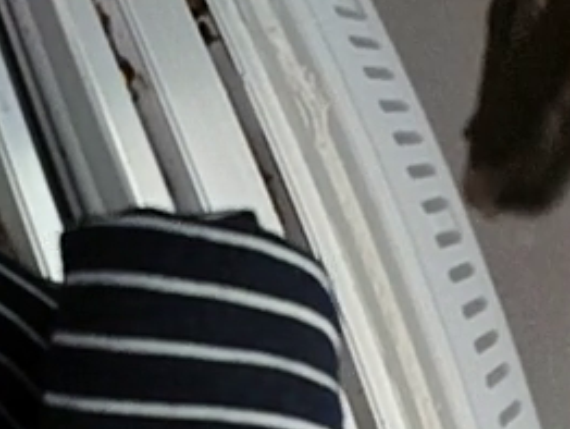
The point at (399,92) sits 23.7 cm from the camera.
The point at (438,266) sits 21.3 cm from the camera.
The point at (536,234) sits 27.7 cm from the camera.
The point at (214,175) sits 16.3 cm from the camera.
